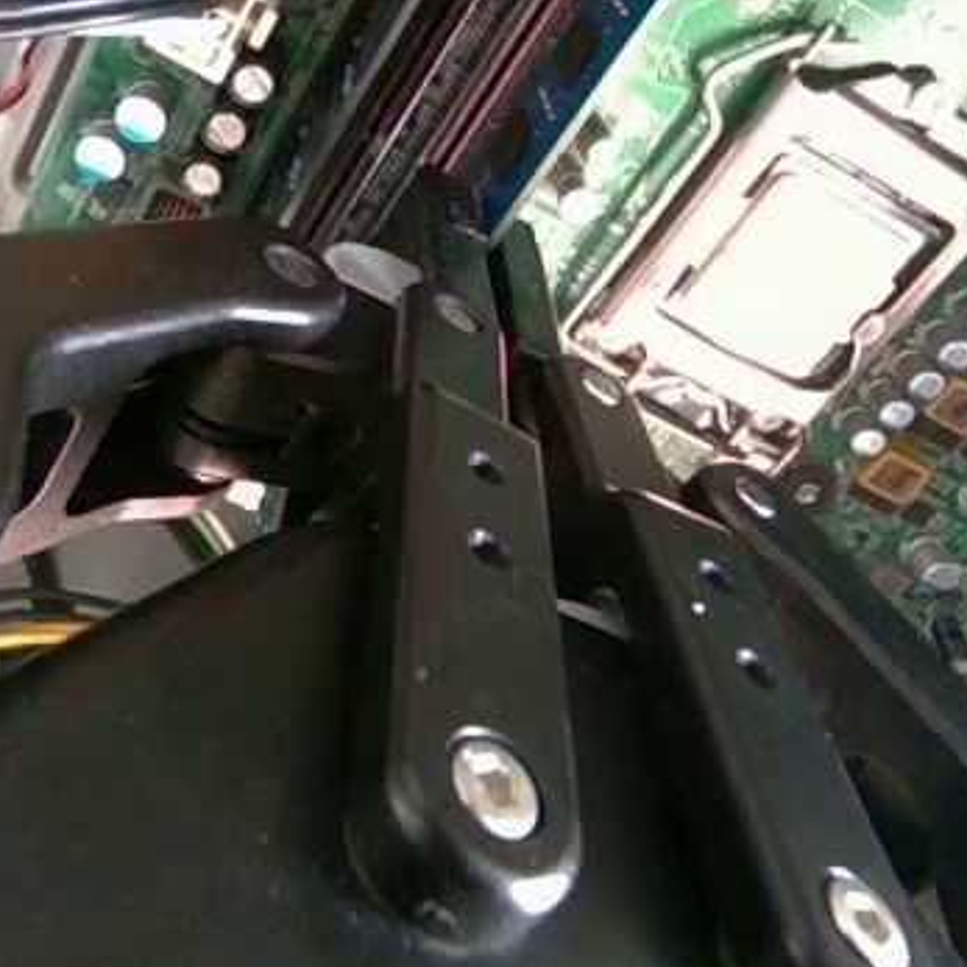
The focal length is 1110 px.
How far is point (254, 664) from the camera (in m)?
0.076
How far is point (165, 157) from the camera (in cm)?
17.9
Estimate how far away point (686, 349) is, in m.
0.194
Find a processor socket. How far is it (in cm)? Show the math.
Position in the image: (809, 246)
Edges: (680, 377), (910, 126)
Apparent size = √((910 − 680)² + (377 − 126)²) = 340 px
True size ≈ 5.6 cm
Distance = focal length × true size / apparent size = 1110 × 5.6 / 340 = 18.3 cm
